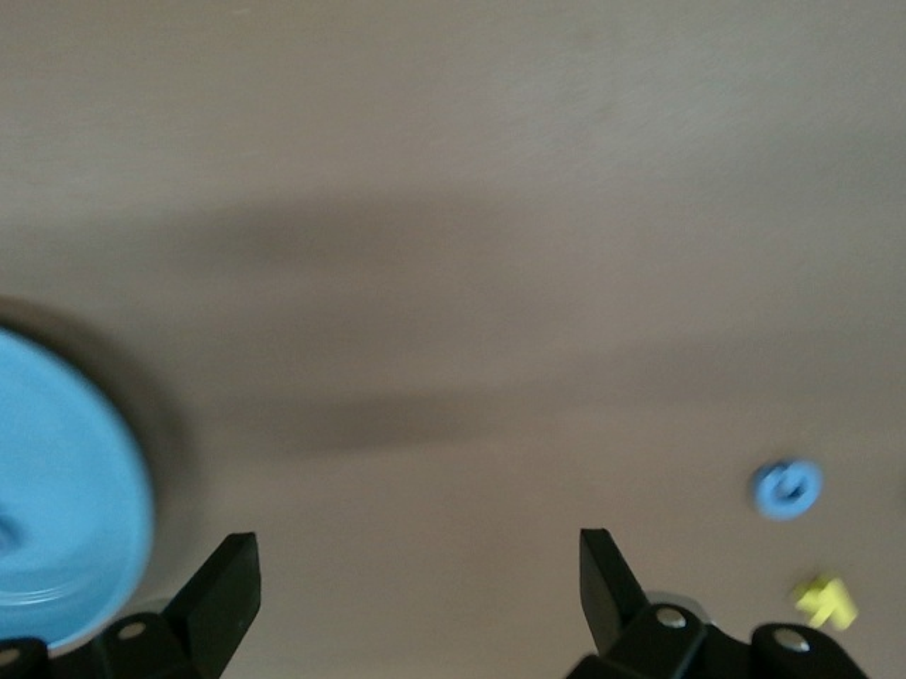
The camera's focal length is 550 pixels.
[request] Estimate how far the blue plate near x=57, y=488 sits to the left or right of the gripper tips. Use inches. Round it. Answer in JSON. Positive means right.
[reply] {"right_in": -8}
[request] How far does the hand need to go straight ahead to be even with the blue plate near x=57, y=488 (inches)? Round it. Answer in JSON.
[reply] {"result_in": 5}
